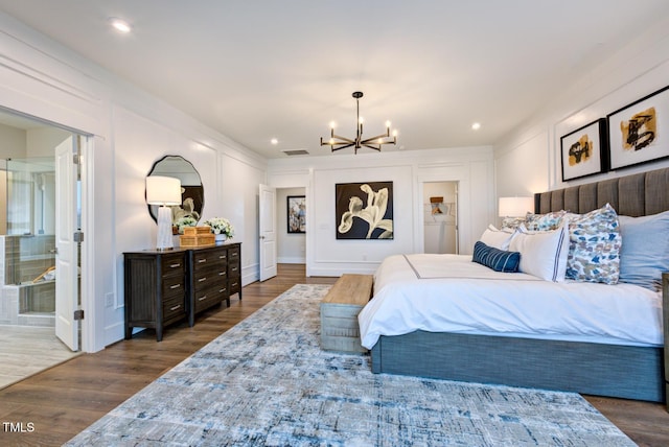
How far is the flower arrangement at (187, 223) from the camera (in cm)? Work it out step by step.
Edges: (173, 233), (197, 220)
Physical size ≈ 35.4 cm
Size in pixels = √((197 − 173)² + (233 − 220)²) = 27 px
Focal length ≈ 280 px
Depth = focal length × physical size / size in pixels = 280 × 35.4 / 27 = 367.1 cm
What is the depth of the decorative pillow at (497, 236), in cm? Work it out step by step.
Edges: (481, 234), (510, 242)
Physical size ≈ 32.7 cm
Size in pixels = √((510 − 481)² + (242 − 234)²) = 30 px
Depth = focal length × physical size / size in pixels = 280 × 32.7 / 30 = 305.2 cm
